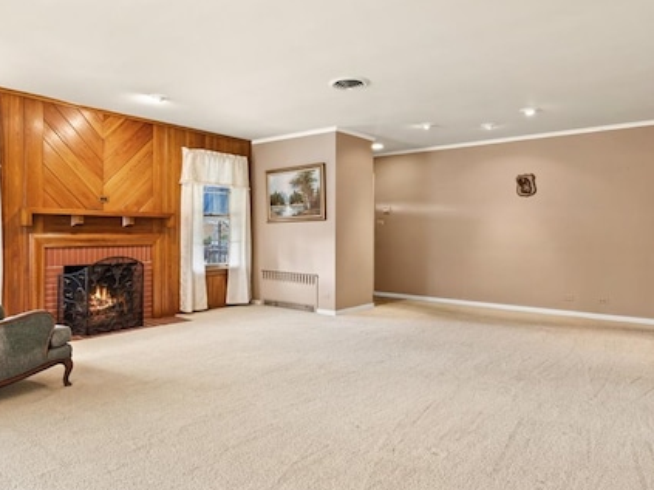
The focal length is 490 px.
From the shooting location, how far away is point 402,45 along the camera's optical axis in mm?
3767

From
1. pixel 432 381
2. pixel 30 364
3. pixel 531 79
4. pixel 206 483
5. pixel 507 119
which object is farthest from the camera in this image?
pixel 507 119

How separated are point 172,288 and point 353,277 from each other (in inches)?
99.1

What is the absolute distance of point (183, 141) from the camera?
6.53 meters

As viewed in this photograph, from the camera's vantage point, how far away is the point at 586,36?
3.65 meters

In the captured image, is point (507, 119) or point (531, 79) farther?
point (507, 119)

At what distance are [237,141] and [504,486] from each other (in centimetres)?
610

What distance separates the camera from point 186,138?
657 centimetres

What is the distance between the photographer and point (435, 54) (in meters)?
3.98

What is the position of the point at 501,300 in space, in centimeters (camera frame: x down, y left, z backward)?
(83, -259, -761)

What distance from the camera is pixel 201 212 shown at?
668cm

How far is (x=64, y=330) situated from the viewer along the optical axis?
346 cm

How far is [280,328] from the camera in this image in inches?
224

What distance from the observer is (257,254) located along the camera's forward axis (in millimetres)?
7489

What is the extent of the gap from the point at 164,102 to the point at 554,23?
378 centimetres

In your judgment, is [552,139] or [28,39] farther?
[552,139]

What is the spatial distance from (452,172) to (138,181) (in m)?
4.83

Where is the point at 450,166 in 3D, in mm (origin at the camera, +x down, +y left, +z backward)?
(-1265, -1950, -8004)

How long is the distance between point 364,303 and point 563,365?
3256mm

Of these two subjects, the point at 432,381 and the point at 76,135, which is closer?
the point at 432,381

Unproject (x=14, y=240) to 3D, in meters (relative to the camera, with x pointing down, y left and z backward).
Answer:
(-0.05, 3.22, -4.75)

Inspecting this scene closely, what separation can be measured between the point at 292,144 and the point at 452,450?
5239 mm

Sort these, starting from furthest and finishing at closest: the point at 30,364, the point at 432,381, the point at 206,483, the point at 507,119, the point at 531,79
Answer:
1. the point at 507,119
2. the point at 531,79
3. the point at 432,381
4. the point at 30,364
5. the point at 206,483
